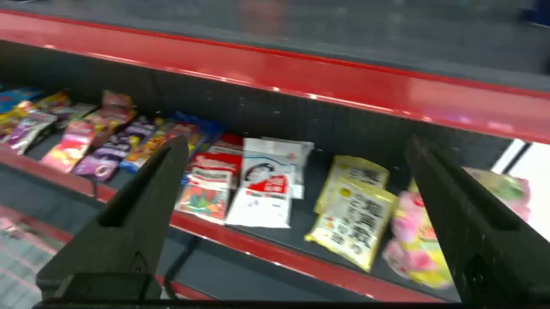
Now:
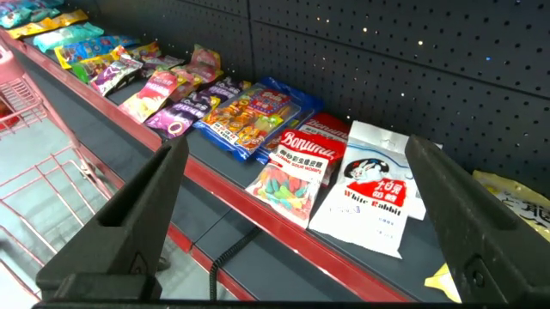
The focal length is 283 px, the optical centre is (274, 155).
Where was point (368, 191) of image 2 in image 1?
[261, 188]
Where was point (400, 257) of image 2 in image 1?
[289, 227]
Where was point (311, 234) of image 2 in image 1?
[228, 228]
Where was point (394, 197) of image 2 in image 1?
[279, 188]
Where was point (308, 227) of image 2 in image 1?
[225, 223]
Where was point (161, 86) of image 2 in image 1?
[81, 135]
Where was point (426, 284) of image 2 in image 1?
[305, 239]
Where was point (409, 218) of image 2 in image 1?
[292, 199]
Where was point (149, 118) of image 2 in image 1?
[75, 167]
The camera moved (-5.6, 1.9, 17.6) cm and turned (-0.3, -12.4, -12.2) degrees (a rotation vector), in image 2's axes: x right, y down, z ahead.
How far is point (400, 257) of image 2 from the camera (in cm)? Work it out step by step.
Same point in image 1: (289, 227)
Lens distortion: small
With the camera's turn undone = (289, 227) rotated by (0.3, 12.4, 12.2) degrees = (335, 236)
Parallax in x = 335 - 400 = -65 px
Pixels from centre = 335 - 274 = 61 px
Depth = (focal length * move right - pixels from centre * move ahead) / parallax = (283 * (-5.6) - 61 * 17.6) / (-65) = (-1584.8 - 1073.6) / (-65) = -2658.4 / (-65) = 40.9 cm
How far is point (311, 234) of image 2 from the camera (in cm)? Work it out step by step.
Same point in image 1: (228, 228)
Lens distortion: small
With the camera's turn undone = (228, 228) rotated by (0.3, 12.4, 12.2) degrees = (275, 220)
Parallax in x = 275 - 311 = -36 px
Pixels from centre = 275 - 274 = 1 px
Depth = (focal length * move right - pixels from centre * move ahead) / parallax = (283 * (-5.6) - 1 * 17.6) / (-36) = (-1584.8 - 17.6) / (-36) = -1602.4 / (-36) = 44.5 cm
